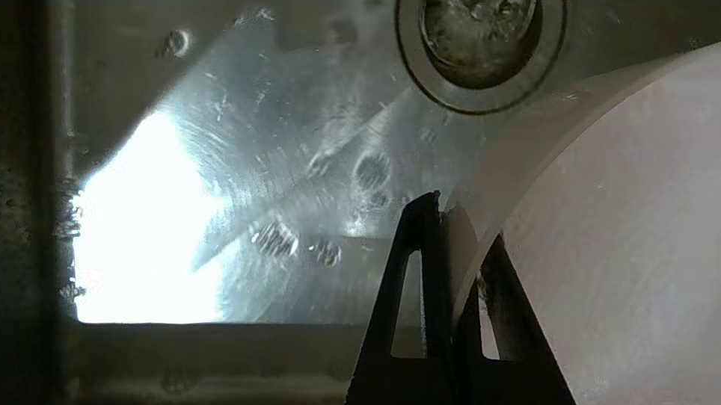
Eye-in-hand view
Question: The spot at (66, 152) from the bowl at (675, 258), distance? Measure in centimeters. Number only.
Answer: 30.2

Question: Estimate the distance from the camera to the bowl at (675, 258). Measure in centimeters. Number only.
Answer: 15.6

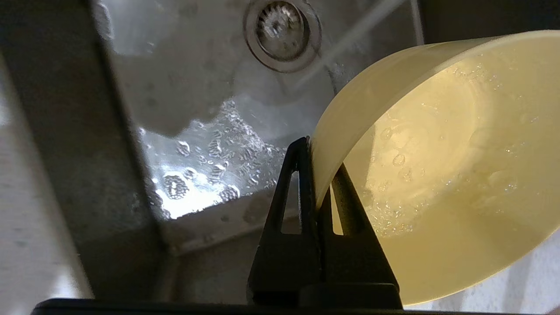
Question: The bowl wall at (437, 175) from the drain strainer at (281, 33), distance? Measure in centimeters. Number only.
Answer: 33.0

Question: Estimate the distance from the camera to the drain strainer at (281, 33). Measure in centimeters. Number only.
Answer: 41.5

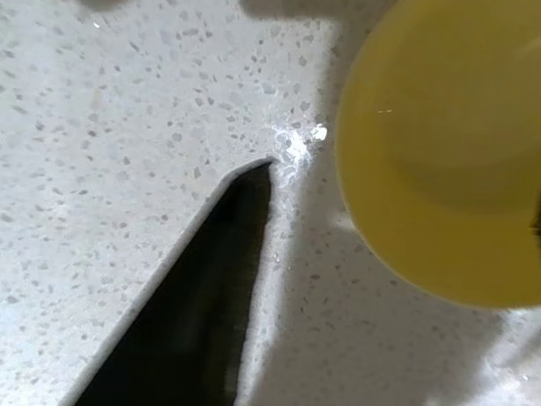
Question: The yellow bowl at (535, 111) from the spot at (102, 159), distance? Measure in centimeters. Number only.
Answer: 17.3

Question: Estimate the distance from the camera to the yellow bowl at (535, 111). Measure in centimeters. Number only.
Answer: 20.4

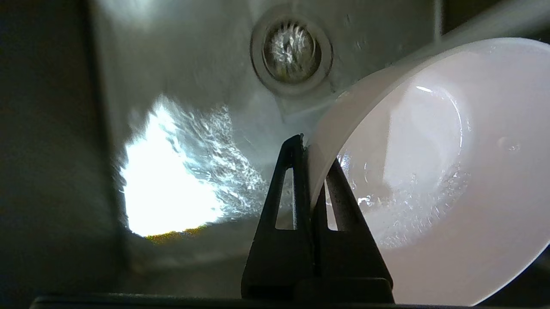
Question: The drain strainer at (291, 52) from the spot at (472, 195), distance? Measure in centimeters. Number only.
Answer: 27.8

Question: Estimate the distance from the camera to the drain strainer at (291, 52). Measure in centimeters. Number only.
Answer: 36.9

